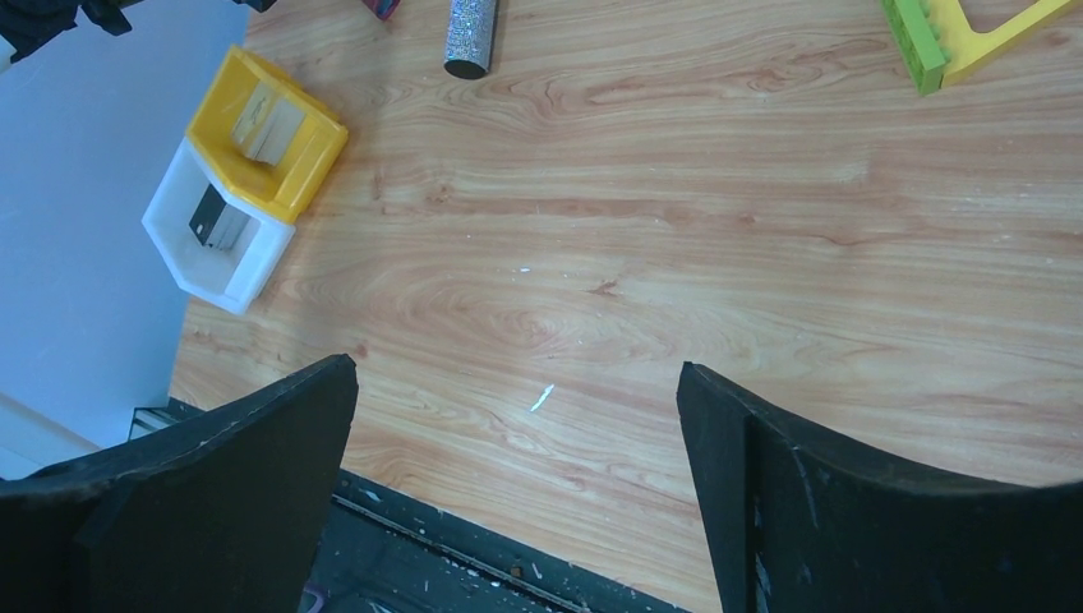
> Suppose a camera move to centre the yellow tray at [313, 153] is too small. Which side of centre will the yellow tray at [313, 153] still be on, left or right?
left
> Does the left side of the frame lie nearer to the yellow tray at [313, 153] than the right side does?
yes
> If this photo were flipped horizontally, which side would the white tray at [244, 273] be on, left or right?
right
> Stitching this image onto the left end of a panorama, would the tan-gold credit card at [267, 118] sit nearer the stitch line than the far edge?
no
